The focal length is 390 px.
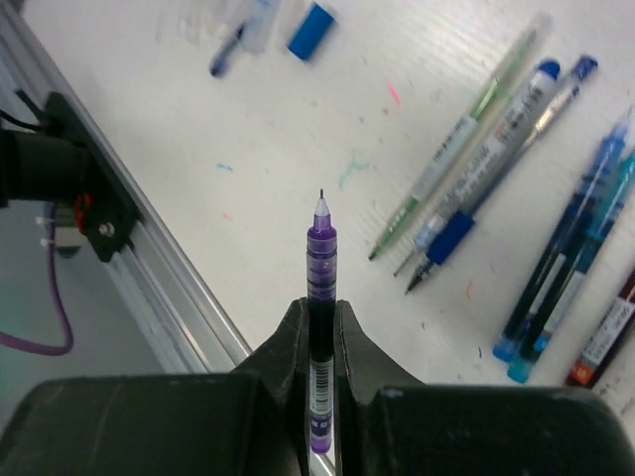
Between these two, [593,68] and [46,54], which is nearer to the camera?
[593,68]

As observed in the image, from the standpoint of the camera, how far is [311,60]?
24.7cm

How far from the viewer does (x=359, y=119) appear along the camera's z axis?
0.23 metres

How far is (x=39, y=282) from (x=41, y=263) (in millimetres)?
24

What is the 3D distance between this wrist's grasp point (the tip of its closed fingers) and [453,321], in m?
0.09

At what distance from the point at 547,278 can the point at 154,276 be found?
11.85 inches

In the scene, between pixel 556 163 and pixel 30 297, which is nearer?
pixel 556 163

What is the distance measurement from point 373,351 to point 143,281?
1.017 ft

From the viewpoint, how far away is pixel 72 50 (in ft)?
1.35

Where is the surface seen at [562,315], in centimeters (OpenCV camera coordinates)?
(10.7, 3.2, 17.5)

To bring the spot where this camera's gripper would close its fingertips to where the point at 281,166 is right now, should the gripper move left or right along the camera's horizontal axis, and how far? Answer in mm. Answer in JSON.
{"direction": "left", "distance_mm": 28}

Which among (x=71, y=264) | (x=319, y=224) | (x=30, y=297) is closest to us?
(x=319, y=224)

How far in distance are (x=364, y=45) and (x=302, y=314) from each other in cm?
17.5

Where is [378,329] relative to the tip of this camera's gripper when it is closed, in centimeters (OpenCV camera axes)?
(3.3, 3.2, 8.0)

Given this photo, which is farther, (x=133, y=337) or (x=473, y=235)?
(x=133, y=337)

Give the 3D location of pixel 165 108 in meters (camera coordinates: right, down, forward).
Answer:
(-0.136, -0.115, 0.329)

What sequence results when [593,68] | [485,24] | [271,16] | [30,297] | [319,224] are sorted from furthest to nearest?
[30,297], [271,16], [485,24], [593,68], [319,224]

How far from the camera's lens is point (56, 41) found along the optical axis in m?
0.43

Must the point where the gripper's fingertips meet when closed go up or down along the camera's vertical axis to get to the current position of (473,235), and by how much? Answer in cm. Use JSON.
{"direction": "up", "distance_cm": 2.2}

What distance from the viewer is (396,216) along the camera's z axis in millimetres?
216

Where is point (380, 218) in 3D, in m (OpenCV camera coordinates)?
(0.032, -0.015, 0.227)

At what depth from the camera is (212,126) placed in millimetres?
298

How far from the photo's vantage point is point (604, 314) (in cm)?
17.0

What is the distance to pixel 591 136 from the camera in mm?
170

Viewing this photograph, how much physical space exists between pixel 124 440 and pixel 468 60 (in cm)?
21.7

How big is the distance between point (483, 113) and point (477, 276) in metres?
0.08

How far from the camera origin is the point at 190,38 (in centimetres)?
30.9
